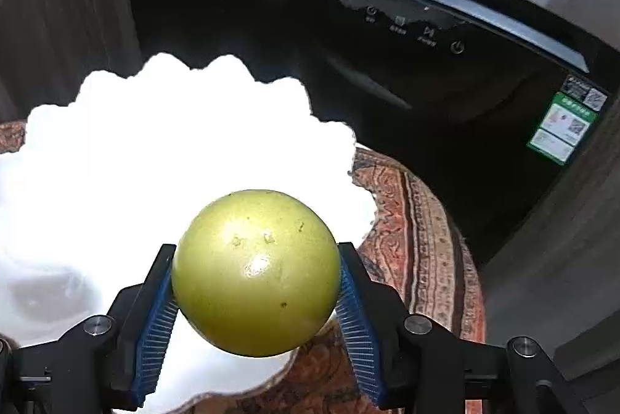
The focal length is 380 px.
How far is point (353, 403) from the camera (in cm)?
20.1
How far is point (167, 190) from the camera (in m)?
0.316
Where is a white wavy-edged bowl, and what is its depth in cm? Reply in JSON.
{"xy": [108, 176], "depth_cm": 31.7}
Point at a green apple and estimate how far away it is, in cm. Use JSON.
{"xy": [255, 268], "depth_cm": 8.7}
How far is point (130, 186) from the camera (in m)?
0.317
